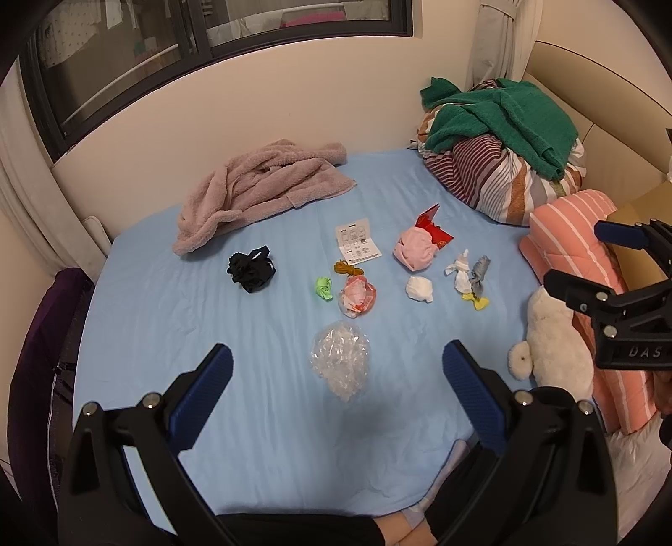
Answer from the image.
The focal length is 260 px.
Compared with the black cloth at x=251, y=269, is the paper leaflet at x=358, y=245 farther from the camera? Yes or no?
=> Yes
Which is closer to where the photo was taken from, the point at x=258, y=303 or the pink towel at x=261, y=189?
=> The point at x=258, y=303, it seems.
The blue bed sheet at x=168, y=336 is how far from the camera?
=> Depth: 53.5 cm.
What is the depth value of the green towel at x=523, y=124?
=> Maybe 48.7 cm.
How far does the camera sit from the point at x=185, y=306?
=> Roughly 58.7 cm from the viewpoint.
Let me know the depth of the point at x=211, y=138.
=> 74.9 cm from the camera.
